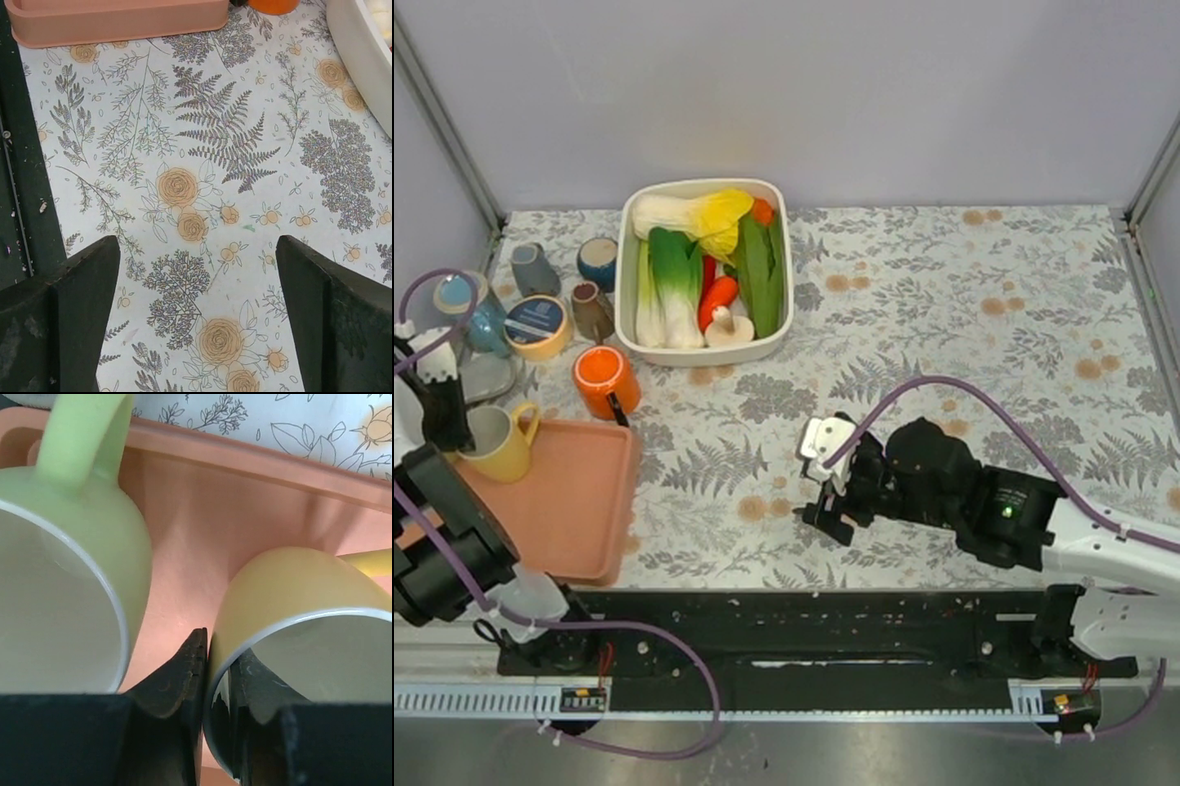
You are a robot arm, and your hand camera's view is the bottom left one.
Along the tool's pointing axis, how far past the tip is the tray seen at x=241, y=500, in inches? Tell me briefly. Approx. 3.1 inches.
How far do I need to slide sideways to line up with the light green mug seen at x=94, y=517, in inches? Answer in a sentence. That's 1.4 inches left.
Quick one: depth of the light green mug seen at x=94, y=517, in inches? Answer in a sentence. Its depth is about 4.1 inches.
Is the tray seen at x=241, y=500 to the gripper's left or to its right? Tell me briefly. Should be right.
